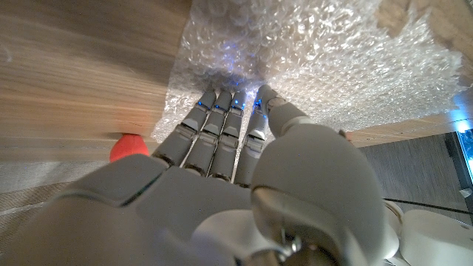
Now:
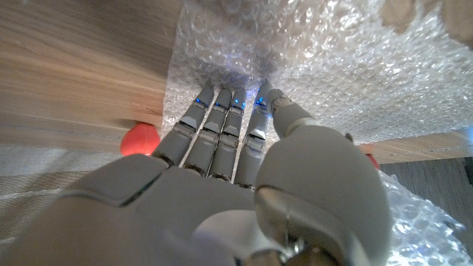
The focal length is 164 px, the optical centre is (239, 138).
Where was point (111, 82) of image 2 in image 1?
[94, 106]
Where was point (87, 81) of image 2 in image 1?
[72, 107]
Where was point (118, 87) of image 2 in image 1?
[101, 109]
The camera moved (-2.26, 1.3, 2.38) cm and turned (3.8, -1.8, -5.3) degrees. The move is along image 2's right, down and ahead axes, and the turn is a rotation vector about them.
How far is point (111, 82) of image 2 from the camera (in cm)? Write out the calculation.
In image 1: (94, 106)
Lens distortion: small
Without the rotation = (94, 106) rotated by (-3.8, 1.8, 5.3) degrees = (108, 105)
Parallax in y = 105 - 82 = 23 px
Pixels from centre = 105 - 138 = -33 px
Depth = (focal length * move down - pixels from centre * move ahead) / parallax = (164 * 1.3 - (-33) * 2.38) / 23 = (213.2 - (-78.54)) / 23 = 291.74 / 23 = 12.7 cm
